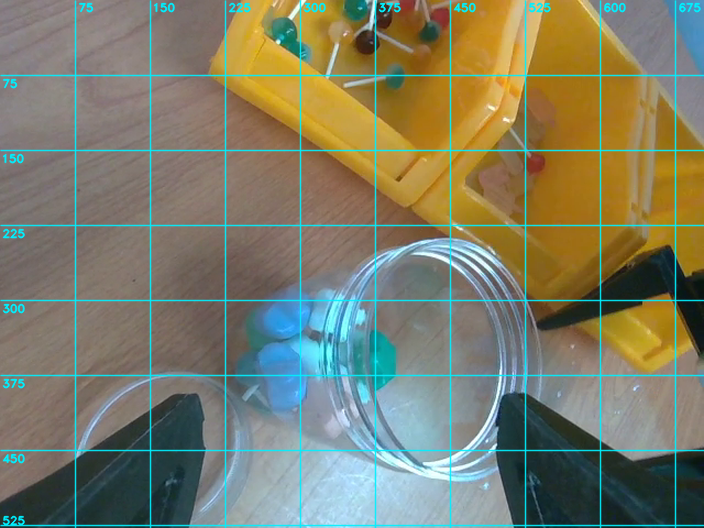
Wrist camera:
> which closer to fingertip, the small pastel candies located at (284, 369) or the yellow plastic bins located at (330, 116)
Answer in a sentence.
That's the small pastel candies.
